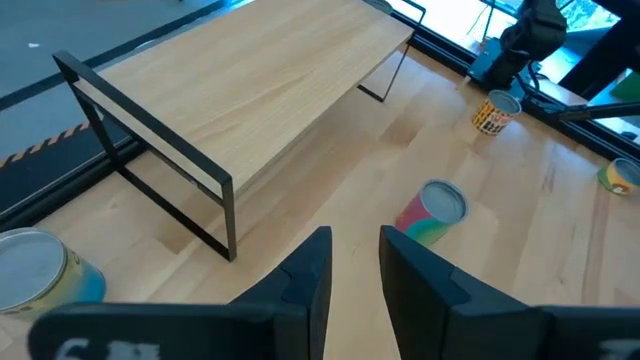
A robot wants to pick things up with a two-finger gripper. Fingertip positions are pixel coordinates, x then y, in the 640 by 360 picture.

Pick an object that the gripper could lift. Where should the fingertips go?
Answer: [[129, 137], [160, 118]]

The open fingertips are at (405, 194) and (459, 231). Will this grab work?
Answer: Yes

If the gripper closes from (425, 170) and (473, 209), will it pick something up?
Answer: No

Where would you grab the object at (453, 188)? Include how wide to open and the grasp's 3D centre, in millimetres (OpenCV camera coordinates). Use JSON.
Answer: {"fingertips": [[407, 190], [457, 236]], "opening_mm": 86, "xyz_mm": [145, 39, 429]}

